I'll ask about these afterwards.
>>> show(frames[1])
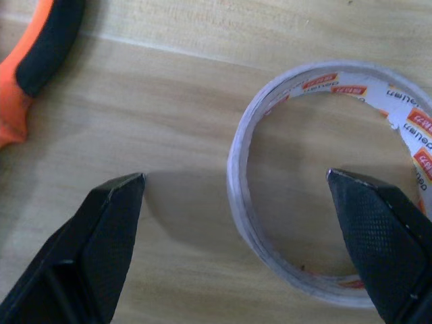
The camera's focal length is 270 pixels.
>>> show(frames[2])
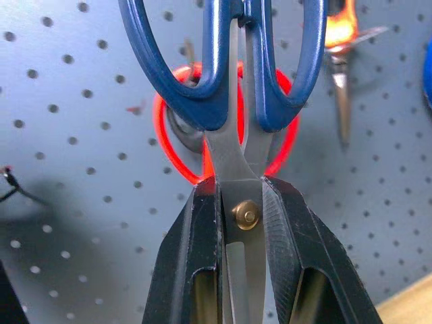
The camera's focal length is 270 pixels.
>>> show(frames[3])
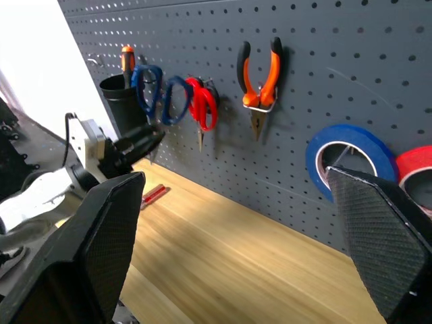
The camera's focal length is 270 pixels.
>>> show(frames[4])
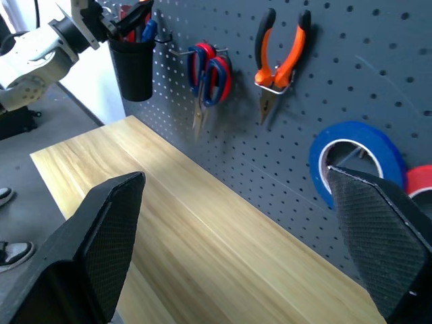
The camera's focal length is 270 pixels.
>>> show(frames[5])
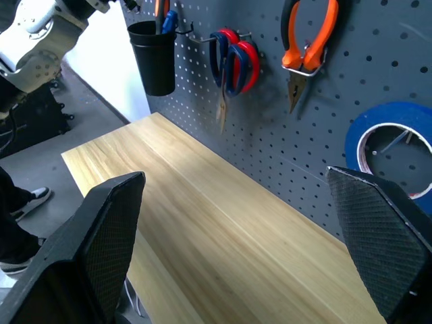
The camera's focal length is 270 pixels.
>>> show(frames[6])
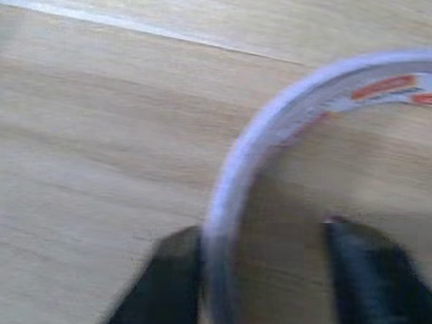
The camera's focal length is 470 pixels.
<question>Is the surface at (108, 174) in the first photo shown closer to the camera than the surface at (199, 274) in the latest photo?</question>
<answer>No</answer>
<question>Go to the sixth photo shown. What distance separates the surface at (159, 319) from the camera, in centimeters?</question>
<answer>6.8</answer>
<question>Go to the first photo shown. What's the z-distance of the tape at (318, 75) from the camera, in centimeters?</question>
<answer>10.6</answer>
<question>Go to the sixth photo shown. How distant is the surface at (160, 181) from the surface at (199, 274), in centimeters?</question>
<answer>3.6</answer>
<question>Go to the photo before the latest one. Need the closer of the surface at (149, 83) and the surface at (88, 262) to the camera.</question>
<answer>surface at (88, 262)</answer>
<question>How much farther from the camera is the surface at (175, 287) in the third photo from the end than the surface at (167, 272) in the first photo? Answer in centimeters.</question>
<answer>30.9</answer>
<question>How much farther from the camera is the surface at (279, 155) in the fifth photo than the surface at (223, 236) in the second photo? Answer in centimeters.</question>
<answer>35.4</answer>
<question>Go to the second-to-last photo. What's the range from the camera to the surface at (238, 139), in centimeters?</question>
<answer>52.6</answer>
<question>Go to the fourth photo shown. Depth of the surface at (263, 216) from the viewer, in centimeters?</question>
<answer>50.9</answer>
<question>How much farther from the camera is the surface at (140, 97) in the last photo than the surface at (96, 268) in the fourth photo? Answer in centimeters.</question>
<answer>5.5</answer>
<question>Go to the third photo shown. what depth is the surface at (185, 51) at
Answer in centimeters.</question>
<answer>42.0</answer>
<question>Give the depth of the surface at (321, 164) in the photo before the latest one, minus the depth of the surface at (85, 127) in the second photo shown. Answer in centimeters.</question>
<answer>16.8</answer>
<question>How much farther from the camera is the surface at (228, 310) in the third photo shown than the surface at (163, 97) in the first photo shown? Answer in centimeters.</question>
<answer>30.3</answer>
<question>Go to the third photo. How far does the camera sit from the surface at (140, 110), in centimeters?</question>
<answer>52.2</answer>
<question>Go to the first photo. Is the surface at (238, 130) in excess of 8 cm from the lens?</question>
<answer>Yes</answer>
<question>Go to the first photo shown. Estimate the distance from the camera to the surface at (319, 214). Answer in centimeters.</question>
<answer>10.7</answer>
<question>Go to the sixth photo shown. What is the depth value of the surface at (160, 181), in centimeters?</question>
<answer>11.5</answer>
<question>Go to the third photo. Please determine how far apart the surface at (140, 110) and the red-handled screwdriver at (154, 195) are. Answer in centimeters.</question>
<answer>22.8</answer>
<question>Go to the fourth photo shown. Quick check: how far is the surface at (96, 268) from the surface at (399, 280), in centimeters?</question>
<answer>7.5</answer>
